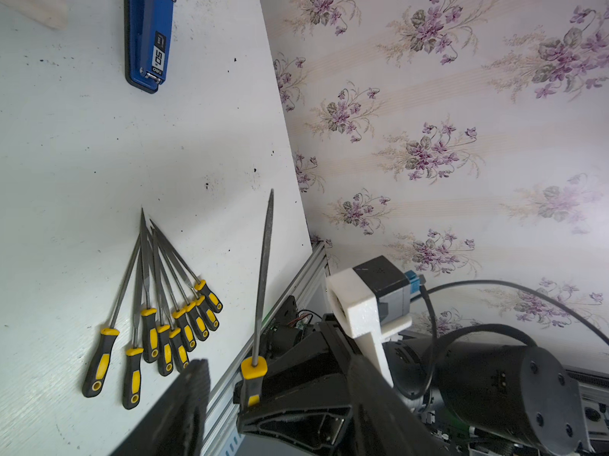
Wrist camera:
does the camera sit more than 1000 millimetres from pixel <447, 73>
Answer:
No.
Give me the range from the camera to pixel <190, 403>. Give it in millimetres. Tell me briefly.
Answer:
Approximately 75 millimetres.
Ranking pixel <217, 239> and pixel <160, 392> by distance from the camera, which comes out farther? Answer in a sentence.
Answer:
Pixel <217, 239> is the farther one.
